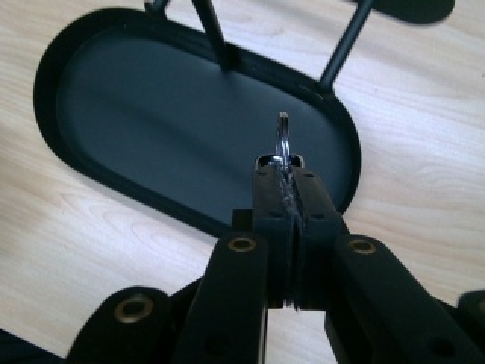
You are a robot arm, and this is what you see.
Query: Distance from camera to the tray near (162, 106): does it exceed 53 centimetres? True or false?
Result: False.
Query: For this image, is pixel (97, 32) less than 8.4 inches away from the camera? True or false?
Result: False.
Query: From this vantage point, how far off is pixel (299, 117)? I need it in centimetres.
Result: Roughly 29.9 centimetres.
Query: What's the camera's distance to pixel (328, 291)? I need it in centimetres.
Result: Roughly 7.9 centimetres.
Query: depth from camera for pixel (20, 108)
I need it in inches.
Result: Roughly 13.1 inches.
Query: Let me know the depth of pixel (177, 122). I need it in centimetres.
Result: Roughly 31.2 centimetres.
